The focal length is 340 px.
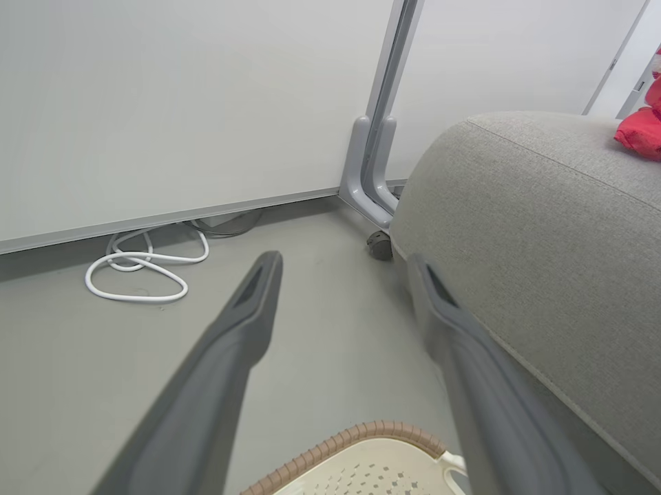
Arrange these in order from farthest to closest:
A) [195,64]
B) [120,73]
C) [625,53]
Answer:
[625,53], [195,64], [120,73]

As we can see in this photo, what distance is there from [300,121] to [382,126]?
20.1 cm

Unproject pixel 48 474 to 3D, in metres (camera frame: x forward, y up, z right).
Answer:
(0.336, -0.221, -0.274)

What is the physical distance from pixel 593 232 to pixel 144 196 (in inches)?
22.74

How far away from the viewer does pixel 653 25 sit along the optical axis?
979 millimetres

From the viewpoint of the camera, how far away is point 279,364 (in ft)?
1.54

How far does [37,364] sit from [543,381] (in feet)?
1.94

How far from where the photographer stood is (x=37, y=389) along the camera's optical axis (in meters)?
0.40

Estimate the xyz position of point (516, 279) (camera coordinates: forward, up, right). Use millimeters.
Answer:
(367, -36, 211)

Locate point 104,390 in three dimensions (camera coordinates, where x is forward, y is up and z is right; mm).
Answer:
(407, -167, -262)

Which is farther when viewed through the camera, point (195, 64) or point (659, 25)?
point (659, 25)

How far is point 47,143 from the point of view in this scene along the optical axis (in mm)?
414

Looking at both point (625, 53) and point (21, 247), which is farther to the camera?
point (625, 53)

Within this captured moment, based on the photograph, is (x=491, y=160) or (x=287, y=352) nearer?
(x=491, y=160)

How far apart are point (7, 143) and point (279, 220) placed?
439 mm

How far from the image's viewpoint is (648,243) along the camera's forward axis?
0.27m

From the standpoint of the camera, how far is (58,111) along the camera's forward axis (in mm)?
401

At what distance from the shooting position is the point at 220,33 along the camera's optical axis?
0.44 metres

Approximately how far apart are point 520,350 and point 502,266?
102 millimetres

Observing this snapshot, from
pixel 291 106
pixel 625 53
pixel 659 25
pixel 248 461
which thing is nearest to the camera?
pixel 248 461

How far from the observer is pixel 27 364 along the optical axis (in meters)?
0.41

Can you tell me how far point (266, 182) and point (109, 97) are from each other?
270 mm

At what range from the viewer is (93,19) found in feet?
1.20
